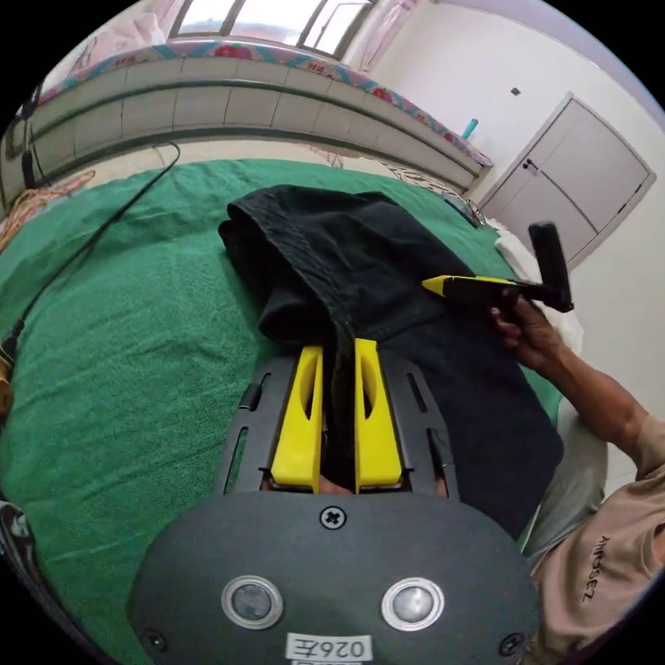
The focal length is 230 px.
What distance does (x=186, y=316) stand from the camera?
0.629ft

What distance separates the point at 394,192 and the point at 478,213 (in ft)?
2.01

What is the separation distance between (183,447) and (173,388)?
0.163ft

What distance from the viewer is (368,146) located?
1.25 metres

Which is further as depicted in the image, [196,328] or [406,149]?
[406,149]

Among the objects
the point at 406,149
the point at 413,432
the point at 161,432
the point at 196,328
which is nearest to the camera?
the point at 413,432

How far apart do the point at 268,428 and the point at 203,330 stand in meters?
0.16

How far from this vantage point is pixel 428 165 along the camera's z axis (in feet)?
5.29

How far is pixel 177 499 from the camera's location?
0.11 metres

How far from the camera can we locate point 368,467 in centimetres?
6.1

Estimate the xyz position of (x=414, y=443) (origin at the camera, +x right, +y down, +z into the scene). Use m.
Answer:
(0.028, 0.038, 0.068)

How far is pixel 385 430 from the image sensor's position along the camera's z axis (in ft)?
0.24

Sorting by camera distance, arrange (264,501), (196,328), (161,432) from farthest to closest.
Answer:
(196,328) → (161,432) → (264,501)

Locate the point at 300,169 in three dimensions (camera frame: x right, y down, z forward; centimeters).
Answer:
(-7.2, -36.0, 42.1)

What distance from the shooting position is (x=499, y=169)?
5.653 ft

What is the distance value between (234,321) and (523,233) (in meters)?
2.95

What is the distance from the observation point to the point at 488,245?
709 millimetres

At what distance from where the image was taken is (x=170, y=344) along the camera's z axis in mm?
173

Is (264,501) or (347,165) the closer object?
(264,501)

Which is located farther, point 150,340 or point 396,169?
point 396,169

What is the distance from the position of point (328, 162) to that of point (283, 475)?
0.74 m

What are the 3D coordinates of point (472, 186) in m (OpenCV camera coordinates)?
(1.669, -1.802, 2.078)

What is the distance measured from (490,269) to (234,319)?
27.27 inches
